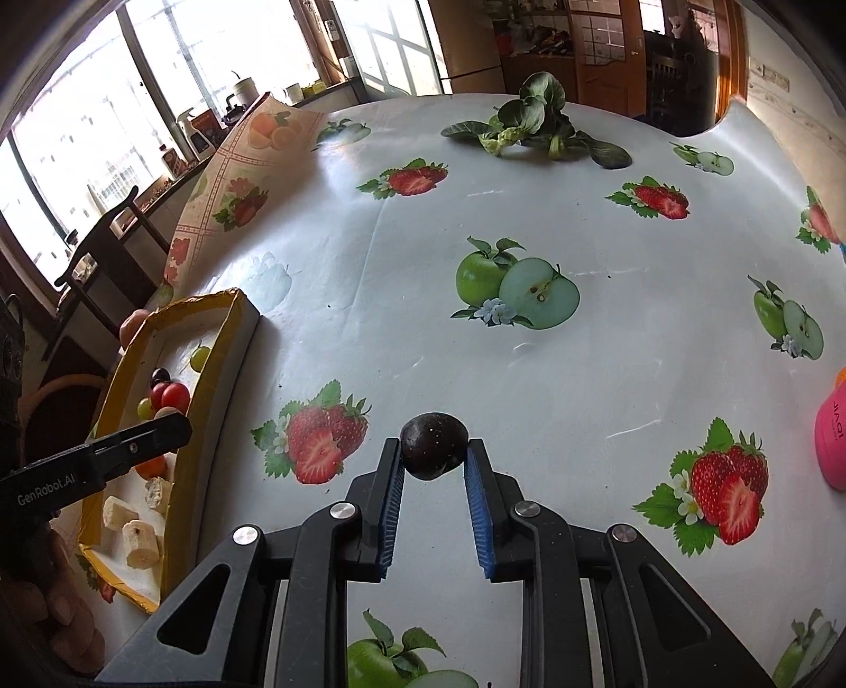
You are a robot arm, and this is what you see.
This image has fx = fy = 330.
- distance from camera to the tray?
- Approx. 0.22 metres.
- From where this photo was taken, how far away is the dark purple round fruit?
- Approx. 0.11 metres.
- I'm wondering whether the dark purple round fruit is less wide than 0.05 metres. Return a boolean.
- True
